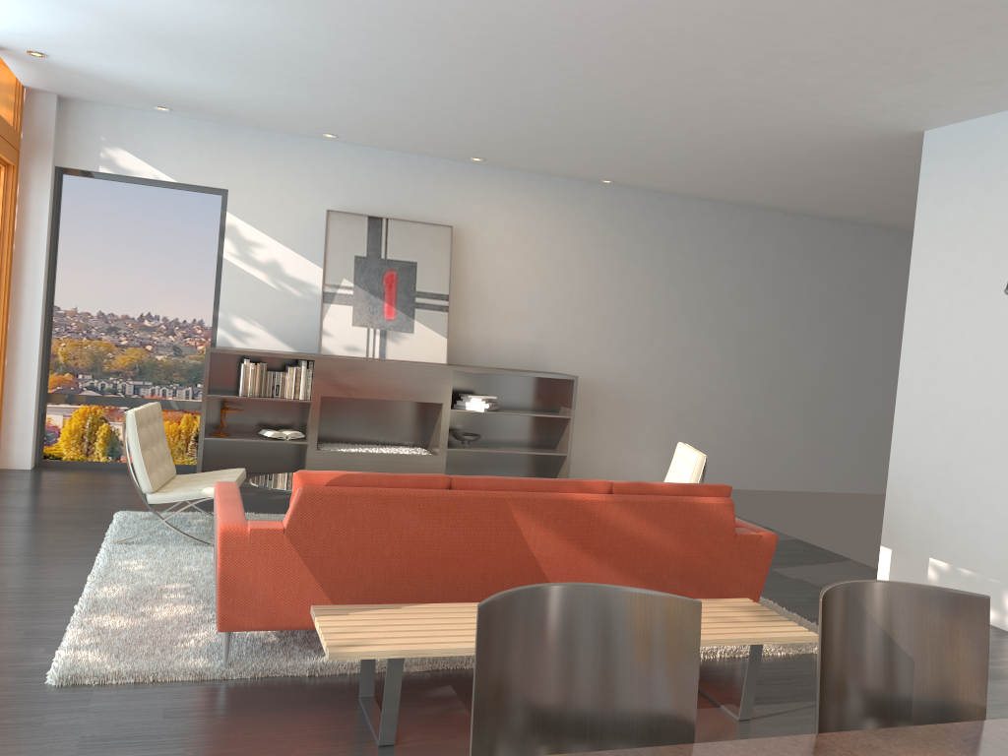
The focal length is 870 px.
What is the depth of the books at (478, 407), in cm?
826.6
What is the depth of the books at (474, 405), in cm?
826.4
